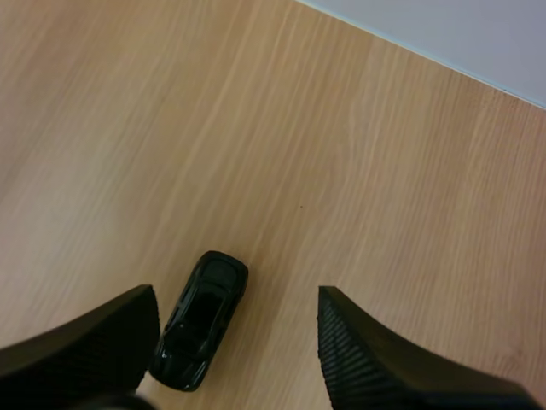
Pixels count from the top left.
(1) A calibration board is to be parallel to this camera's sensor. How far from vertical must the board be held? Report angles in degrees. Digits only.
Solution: 78
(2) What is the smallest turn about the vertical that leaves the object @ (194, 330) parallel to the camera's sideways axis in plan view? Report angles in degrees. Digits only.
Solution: 64
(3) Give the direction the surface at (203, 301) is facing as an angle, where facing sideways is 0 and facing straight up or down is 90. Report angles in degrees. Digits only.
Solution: 89
